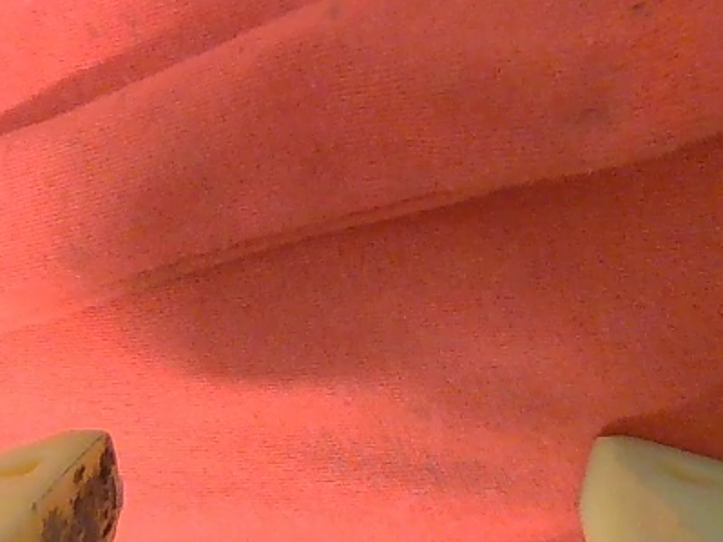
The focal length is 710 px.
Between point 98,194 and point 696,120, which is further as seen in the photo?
point 98,194

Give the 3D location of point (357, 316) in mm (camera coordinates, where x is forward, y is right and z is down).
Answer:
(103, -1, 6)

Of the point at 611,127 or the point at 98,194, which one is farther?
the point at 98,194

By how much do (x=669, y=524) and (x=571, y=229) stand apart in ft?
0.114

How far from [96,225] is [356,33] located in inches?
2.01

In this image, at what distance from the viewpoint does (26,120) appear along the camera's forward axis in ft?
0.369

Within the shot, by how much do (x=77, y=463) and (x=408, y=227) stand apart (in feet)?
0.164

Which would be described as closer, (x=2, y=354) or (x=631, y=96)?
(x=631, y=96)

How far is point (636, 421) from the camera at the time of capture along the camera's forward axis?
0.093m

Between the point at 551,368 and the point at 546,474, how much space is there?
1.6cm

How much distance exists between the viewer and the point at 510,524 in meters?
0.104

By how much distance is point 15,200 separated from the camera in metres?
0.114

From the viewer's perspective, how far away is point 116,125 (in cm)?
10.5

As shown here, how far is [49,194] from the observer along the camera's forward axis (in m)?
0.111

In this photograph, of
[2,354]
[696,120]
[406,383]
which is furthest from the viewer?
[2,354]

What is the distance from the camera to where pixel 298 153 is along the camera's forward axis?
3.82 inches

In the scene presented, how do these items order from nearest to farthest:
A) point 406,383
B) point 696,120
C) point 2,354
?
point 696,120 < point 406,383 < point 2,354

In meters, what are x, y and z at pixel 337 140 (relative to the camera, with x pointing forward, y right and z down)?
(0.095, -0.003, -0.018)

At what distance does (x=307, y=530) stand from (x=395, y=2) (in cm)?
8.1

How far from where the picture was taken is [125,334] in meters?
0.115

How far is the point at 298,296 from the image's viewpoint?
0.105 m

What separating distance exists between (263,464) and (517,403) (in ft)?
0.135

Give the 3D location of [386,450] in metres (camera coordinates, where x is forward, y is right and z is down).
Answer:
(0.106, 0.004, 0.026)
